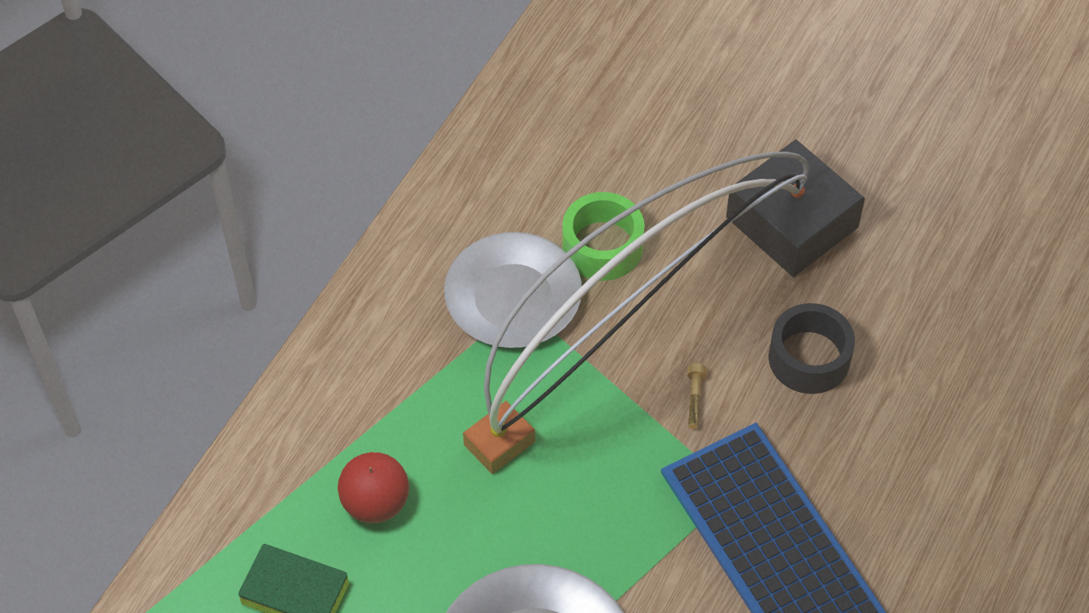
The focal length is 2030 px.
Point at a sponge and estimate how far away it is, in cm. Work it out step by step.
Position in the image: (292, 583)
Endpoints: (248, 572), (339, 604)
Size in the image = √((339 − 248)² + (604 − 572)²) = 96 px
Real size ≈ 11.1 cm
Distance = focal length × real size / size in the image = 2030 × 11.1 / 96 = 234.7 cm
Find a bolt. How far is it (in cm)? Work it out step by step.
Position in the image: (696, 379)
Endpoints: (697, 363), (697, 427)
Size in the image = 427 − 363 = 64 px
Real size ≈ 8.0 cm
Distance = focal length × real size / size in the image = 2030 × 8.0 / 64 = 253.8 cm
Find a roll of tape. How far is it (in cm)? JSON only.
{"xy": [601, 212], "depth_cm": 254.5}
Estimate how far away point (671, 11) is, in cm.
275.0
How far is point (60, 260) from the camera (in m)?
3.106
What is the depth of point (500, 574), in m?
2.282
